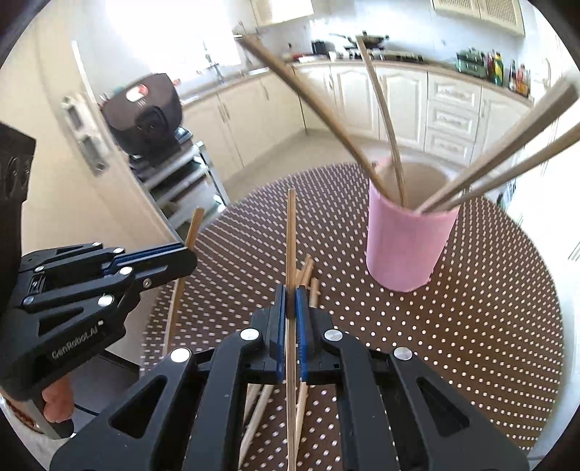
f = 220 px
<question>Ranking the pink cup at (406, 246) and the spot at (359, 177) by distance from the camera, which comes out farther?</question>
<answer>the spot at (359, 177)</answer>
<question>Please estimate how far the pink cup at (406, 246) lies from the desk at (471, 308).</question>
<answer>11.1 cm</answer>
<question>What's the distance to the desk at (471, 308) from the camera position?</question>
<answer>15.9 cm</answer>
<question>The spot at (166, 154) farther than the spot at (327, 402) by?</question>
<answer>52.5 cm</answer>
